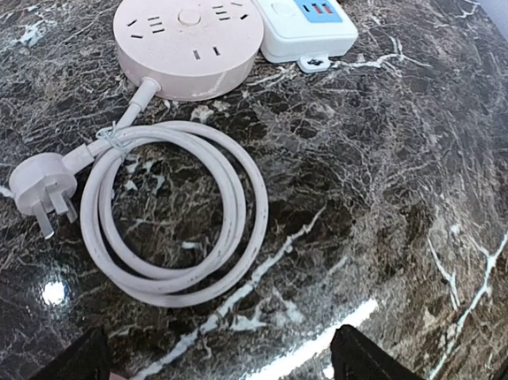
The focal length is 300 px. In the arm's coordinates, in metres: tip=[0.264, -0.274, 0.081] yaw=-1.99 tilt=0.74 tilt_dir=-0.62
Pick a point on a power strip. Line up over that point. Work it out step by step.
Power strip: at (308, 29)
Spot straight below the gripper: (202, 319)
Error right in the picture ≈ 0.071 m
Error up in the picture ≈ 0.185 m
Picture right, in the arm's axes = (cos(yaw), sin(yaw)) = (cos(-1.99), sin(-1.99)) = (-0.407, -0.913)
Picture up, in the arm's axes = (-sin(yaw), cos(yaw)) = (0.913, -0.407)
Move = error right × picture right + error up × picture up = 0.071 × (-0.407, -0.913) + 0.185 × (0.913, -0.407) = (0.140, -0.140) m
Goal = tip + move = (0.264, -0.274) + (0.140, -0.140) = (0.404, -0.414) m
Length of the move = √(0.140² + (-0.140)²) = 0.198 m
Lined up before moving (within 0.02 m)? 0.198 ≥ 0.02, so no
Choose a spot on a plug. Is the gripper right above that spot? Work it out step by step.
Plug: at (42, 185)
Spot straight below the gripper: (202, 319)
Error right in the picture ≈ -0.083 m
Error up in the picture ≈ 0.066 m
Picture right, in the arm's axes = (cos(yaw), sin(yaw)) = (cos(-1.99), sin(-1.99)) = (-0.407, -0.913)
Picture up, in the arm's axes = (-sin(yaw), cos(yaw)) = (0.913, -0.407)
Move = error right × picture right + error up × picture up = -0.083 × (-0.407, -0.913) + 0.066 × (0.913, -0.407) = (0.094, 0.049) m
Goal = tip + move = (0.264, -0.274) + (0.094, 0.049) = (0.358, -0.225) m
Length of the move = √(0.094² + 0.049²) = 0.106 m
Lined up (within 0.02 m)? 0.106 ≥ 0.02, so no
